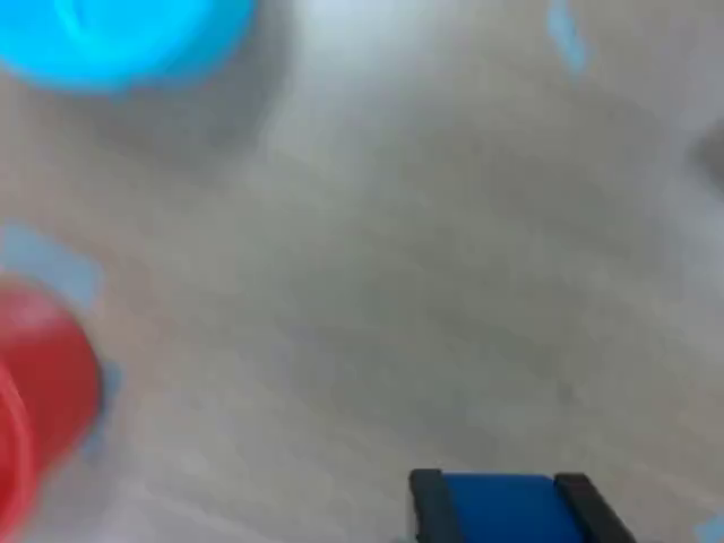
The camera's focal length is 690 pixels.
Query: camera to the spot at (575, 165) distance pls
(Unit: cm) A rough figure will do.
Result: The spot at (575, 165) sits about 28 cm away.
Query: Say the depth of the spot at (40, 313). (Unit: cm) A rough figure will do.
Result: The depth is 30 cm.
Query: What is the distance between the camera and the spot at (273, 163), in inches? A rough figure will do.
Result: 11 in or so.
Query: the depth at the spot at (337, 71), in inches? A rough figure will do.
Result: Roughly 11 in from the viewpoint.
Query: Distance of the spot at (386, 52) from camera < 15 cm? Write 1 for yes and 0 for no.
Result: 0
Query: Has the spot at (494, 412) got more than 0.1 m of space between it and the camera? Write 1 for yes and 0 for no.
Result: 1
